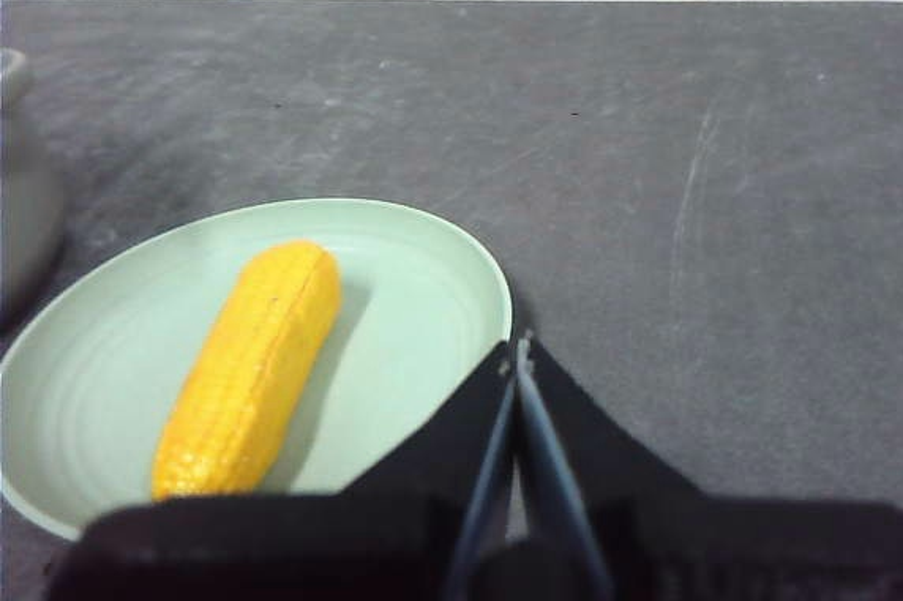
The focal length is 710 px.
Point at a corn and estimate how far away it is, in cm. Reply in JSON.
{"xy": [223, 436], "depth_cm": 23.2}
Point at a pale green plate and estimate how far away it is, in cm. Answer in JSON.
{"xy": [97, 371], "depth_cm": 30.3}
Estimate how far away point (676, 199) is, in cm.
41.4
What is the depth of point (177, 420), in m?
0.237
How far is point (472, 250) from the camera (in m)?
0.336
